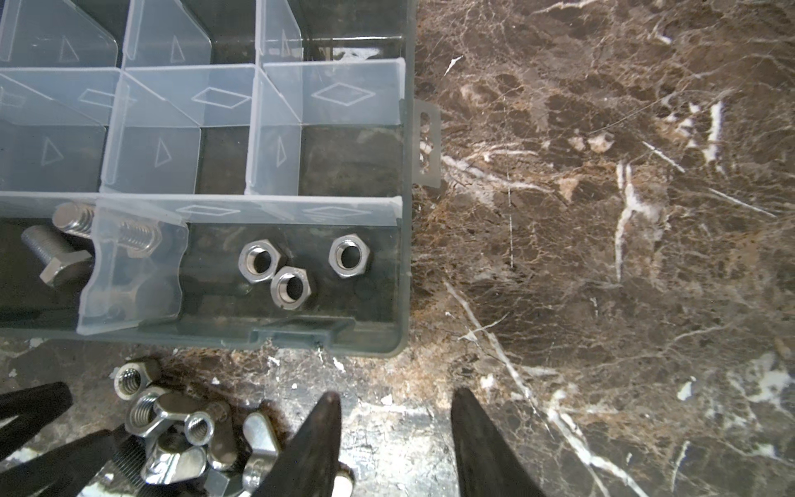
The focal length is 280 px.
Would it be false to say the hex nut at (285, 295) is to the left of the silver screw at (73, 218) from the camera's view?

yes

Imagine looking back at the camera from the far side of the scene. Would the silver screw at (73, 218) be on your left or right compared to the hex nut at (285, 295)?

right

